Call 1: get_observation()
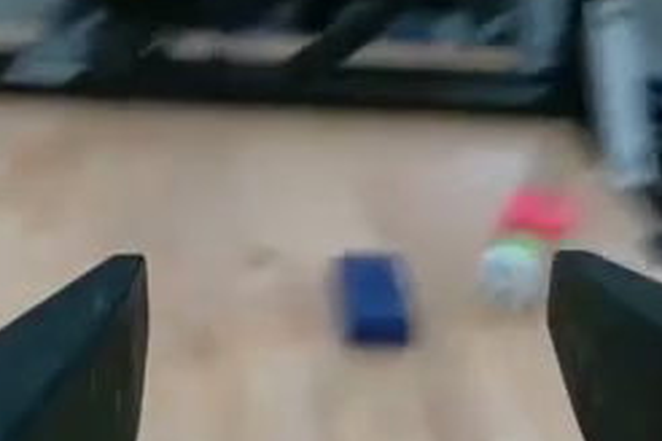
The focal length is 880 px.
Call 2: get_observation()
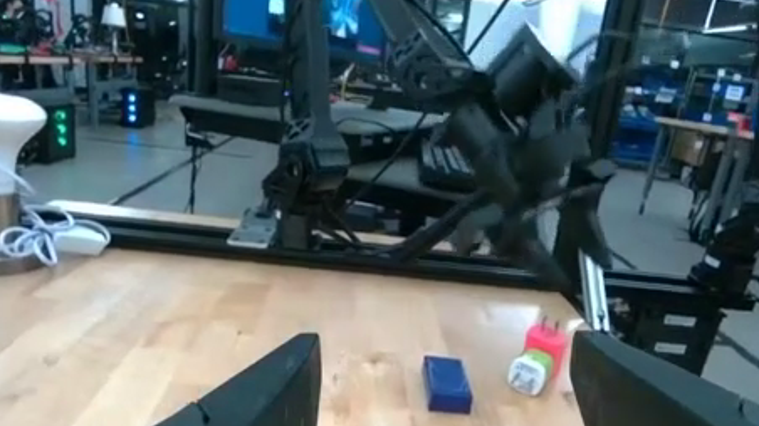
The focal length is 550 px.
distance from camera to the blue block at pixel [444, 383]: 0.442 m.
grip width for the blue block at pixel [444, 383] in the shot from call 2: 0.036 m.
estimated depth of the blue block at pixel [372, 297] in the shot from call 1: 0.434 m.
